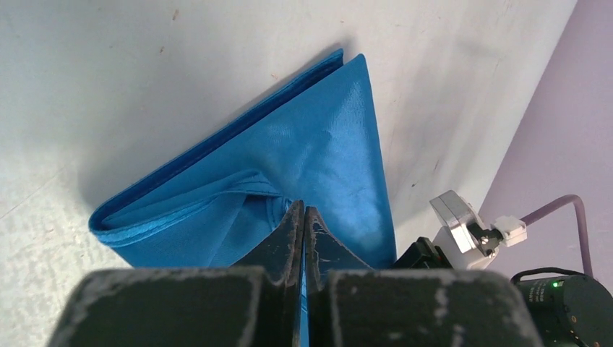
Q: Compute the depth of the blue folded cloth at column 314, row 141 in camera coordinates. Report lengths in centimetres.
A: around 20.2 cm
